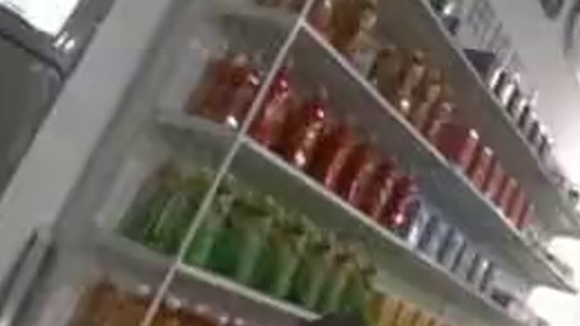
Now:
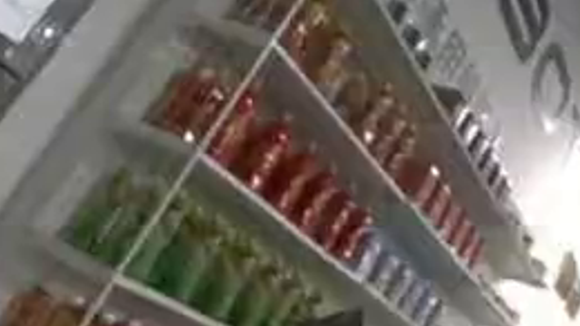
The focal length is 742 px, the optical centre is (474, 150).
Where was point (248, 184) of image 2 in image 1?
[292, 162]
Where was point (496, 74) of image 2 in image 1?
[526, 32]
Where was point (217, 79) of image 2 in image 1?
[250, 63]
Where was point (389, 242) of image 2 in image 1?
[436, 208]
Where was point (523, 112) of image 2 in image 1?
[556, 68]
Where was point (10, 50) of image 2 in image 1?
[47, 43]
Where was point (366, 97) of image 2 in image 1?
[399, 66]
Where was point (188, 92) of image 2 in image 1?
[224, 78]
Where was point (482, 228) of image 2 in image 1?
[527, 187]
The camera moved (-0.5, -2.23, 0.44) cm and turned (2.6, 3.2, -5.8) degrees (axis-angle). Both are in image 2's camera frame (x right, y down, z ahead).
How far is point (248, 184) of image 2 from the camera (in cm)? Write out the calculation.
Same point in image 1: (292, 162)
Lens distortion: small
With the camera's turn undone = (292, 162) rotated by (-2.6, -3.2, 5.8) degrees = (245, 175)
Disparity in y = 175 - 184 = -9 px, too small to triangulate
Depth ≈ 198.4 cm
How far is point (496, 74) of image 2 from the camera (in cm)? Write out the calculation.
Same point in image 1: (526, 32)
Lens distortion: small
With the camera's turn undone = (526, 32) rotated by (-2.6, -3.2, 5.8) degrees = (494, 70)
Disparity in y = 70 - 74 = -4 px, too small to triangulate
Depth ≈ 377.8 cm
